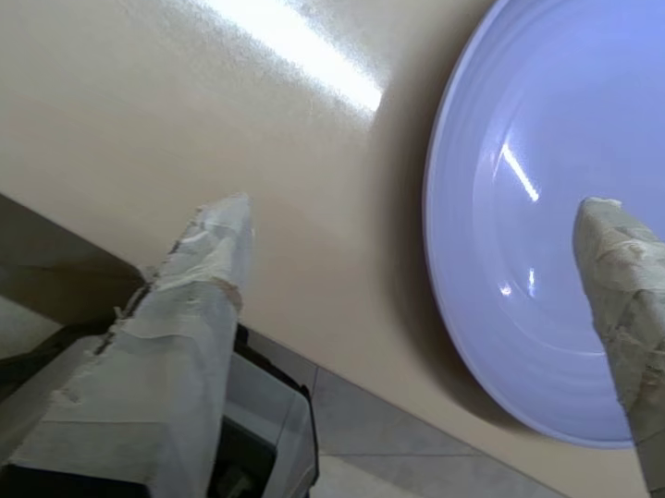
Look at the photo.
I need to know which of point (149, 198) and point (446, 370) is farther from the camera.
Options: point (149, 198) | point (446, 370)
point (446, 370)
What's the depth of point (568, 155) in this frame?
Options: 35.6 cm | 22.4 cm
22.4 cm
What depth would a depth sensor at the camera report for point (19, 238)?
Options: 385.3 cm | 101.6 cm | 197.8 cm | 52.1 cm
101.6 cm
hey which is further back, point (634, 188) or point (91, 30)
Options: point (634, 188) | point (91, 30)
point (634, 188)
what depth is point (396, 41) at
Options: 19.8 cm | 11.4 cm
19.8 cm
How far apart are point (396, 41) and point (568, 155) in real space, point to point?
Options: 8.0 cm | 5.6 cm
8.0 cm
